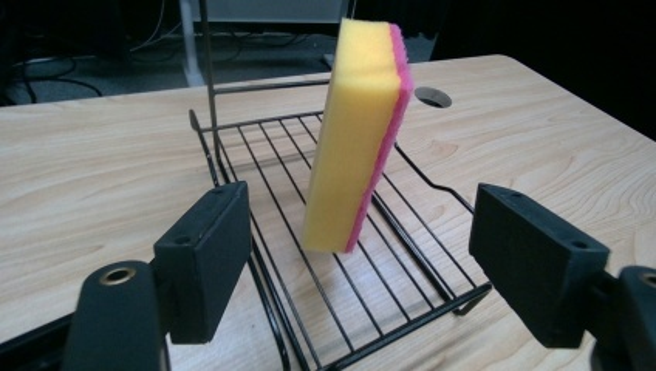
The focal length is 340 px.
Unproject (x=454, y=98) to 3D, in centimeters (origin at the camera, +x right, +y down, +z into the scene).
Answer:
(16.3, -11.4, 43.5)

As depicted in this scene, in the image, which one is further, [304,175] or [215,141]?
[304,175]

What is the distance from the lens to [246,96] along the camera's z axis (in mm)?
359

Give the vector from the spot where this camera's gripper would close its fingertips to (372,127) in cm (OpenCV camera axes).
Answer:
(0.8, -3.1, 2.1)

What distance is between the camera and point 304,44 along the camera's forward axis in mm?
1979

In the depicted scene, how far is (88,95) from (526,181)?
1.57 m

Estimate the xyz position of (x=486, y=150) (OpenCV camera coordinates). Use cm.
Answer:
(17.2, -3.8, 36.3)

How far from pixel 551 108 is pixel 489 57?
152mm

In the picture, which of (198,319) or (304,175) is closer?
(198,319)

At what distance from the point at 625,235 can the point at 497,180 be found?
120 mm

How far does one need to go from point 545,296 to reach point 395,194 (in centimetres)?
22.2

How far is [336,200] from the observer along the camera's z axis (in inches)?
6.53

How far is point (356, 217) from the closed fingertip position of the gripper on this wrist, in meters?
0.06

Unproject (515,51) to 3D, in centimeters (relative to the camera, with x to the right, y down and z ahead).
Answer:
(60.9, -43.6, 108.2)

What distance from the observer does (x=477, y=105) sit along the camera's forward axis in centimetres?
43.1

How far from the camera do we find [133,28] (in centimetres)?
158.3

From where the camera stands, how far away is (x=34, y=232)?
0.696 ft

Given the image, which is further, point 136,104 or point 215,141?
point 136,104

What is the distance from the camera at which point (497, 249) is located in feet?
0.28

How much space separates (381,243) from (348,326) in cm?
7.0

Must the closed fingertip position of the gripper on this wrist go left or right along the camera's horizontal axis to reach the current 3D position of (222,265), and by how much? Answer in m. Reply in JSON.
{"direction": "left", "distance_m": 0.034}

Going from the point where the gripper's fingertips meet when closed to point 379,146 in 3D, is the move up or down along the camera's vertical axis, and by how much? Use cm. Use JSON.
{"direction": "up", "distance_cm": 2.4}

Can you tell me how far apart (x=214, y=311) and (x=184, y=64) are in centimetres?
166.7

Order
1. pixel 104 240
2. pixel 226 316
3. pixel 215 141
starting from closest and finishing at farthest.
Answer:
pixel 226 316 < pixel 104 240 < pixel 215 141

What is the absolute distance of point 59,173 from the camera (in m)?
0.25

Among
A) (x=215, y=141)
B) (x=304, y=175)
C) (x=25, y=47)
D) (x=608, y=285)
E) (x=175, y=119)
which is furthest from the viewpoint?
(x=25, y=47)

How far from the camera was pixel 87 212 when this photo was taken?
0.751ft
